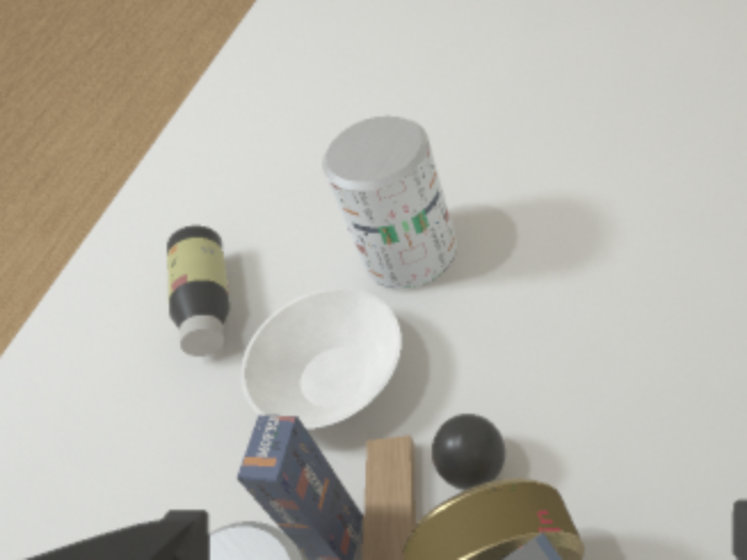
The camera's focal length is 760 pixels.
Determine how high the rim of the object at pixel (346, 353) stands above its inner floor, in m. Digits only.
0.028
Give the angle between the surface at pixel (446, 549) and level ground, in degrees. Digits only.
27
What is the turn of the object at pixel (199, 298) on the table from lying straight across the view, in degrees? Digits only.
77
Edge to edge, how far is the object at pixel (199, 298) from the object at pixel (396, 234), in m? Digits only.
0.103
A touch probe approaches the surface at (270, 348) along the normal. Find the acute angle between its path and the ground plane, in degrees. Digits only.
45
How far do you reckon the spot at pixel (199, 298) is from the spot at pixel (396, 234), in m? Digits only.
0.153
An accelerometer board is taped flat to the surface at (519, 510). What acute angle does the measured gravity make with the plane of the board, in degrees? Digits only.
64
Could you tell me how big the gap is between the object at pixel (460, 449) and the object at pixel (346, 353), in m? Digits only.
0.045
